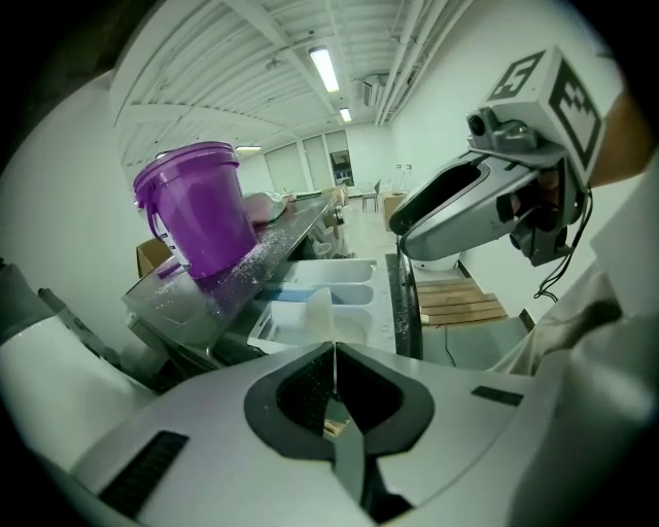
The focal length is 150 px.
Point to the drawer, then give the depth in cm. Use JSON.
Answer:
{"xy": [345, 293], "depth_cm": 20.7}

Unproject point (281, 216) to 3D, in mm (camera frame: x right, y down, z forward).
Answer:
(-131, -129, 390)

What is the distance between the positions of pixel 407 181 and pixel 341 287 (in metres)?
3.870

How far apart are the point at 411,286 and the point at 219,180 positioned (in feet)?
0.872

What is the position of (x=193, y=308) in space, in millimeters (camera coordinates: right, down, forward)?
(-150, 47, 133)

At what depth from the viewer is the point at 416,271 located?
5.670 ft

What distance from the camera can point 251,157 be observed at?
4213mm

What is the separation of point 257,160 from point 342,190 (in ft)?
9.799

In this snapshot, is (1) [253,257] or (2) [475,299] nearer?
(1) [253,257]

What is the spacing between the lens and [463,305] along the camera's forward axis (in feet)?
3.480

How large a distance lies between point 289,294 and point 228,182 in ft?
0.588

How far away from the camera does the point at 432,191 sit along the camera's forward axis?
12.1 centimetres

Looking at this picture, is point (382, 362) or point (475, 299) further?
point (475, 299)

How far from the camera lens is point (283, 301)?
0.199 m

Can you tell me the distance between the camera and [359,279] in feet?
0.790

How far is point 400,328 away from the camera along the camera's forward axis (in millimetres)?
130

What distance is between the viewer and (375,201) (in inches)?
149.91

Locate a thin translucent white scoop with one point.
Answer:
[321,308]

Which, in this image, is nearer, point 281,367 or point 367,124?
point 281,367
